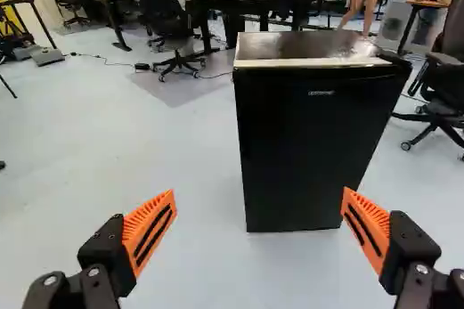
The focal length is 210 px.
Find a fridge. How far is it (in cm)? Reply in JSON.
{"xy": [316, 143], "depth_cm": 68.4}
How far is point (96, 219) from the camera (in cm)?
105.3
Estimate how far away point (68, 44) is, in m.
3.583
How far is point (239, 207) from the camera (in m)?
1.110
